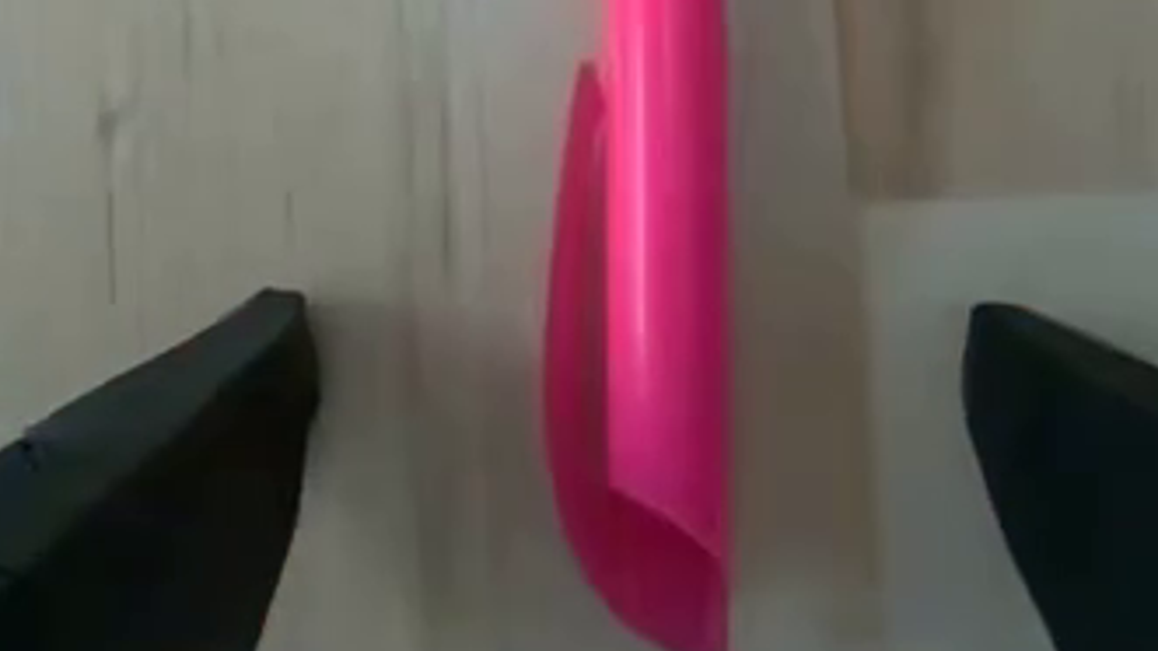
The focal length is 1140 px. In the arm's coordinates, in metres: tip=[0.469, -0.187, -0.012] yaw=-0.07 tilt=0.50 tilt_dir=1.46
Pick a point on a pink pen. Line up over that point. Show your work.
Pink pen: at (641, 152)
Going straight down, the gripper lands at: (665, 358)
Error right in the picture: about -0.002 m
Error up in the picture: about 0.018 m
Picture right, in the arm's axes = (cos(yaw), sin(yaw)) = (cos(-0.07), sin(-0.07)) = (0.998, -0.070)
Picture up, in the arm's axes = (-sin(yaw), cos(yaw)) = (0.070, 0.998)
Move = error right * picture right + error up * picture up = -0.002 * (0.998, -0.070) + 0.018 * (0.070, 0.998) = (-0.001, 0.018) m
New position = tip + move = (0.469, -0.187) + (-0.001, 0.018) = (0.468, -0.169) m
Distance to move = sqrt((-0.001)^2 + 0.018^2) = 0.018 m
Lined up to begin with (within 0.02 m)? 0.018 < 0.02, so yes
